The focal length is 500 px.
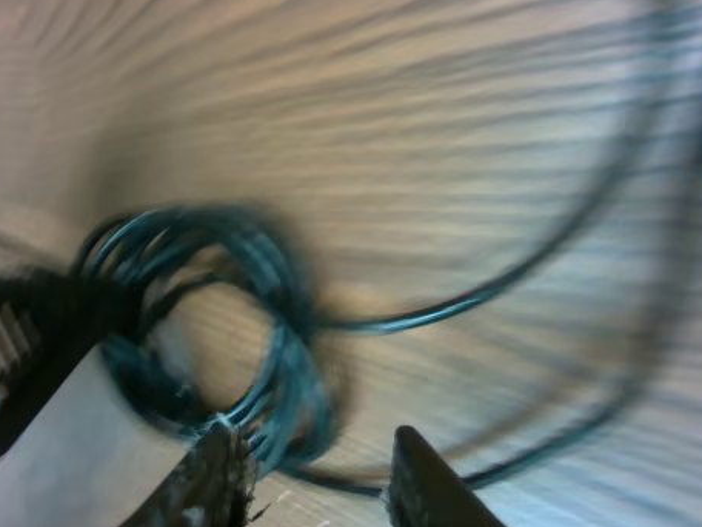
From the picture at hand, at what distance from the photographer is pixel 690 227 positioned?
0.131 m

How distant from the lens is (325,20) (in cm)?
18.2

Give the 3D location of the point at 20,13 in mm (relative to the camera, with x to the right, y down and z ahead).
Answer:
(-202, -153, 293)

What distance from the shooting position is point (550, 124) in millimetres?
147

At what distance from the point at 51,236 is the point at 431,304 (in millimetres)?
240

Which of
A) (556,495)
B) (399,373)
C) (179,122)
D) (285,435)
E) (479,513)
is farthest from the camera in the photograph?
(179,122)

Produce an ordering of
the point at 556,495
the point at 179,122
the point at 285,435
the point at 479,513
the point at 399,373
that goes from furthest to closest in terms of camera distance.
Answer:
1. the point at 179,122
2. the point at 285,435
3. the point at 399,373
4. the point at 556,495
5. the point at 479,513

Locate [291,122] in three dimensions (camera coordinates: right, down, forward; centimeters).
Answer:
(-2.3, -5.5, 19.3)

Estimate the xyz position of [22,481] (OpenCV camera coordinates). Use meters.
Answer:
(-0.227, 0.150, 0.329)

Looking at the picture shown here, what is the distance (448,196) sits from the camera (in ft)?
0.535

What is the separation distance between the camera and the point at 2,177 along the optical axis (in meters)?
0.317

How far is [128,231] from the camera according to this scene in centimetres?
21.1

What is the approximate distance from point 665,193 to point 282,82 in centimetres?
13.5

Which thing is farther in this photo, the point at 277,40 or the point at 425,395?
the point at 277,40

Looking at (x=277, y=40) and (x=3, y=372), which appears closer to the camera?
(x=3, y=372)

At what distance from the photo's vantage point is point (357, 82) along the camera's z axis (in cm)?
17.7

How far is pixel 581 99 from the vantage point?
0.142 metres

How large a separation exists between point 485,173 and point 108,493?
0.268 metres

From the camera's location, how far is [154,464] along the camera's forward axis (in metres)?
0.251

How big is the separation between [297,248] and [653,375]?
0.403 ft

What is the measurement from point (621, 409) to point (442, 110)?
0.103 metres

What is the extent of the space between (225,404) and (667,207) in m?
0.182

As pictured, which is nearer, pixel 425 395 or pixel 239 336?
pixel 425 395
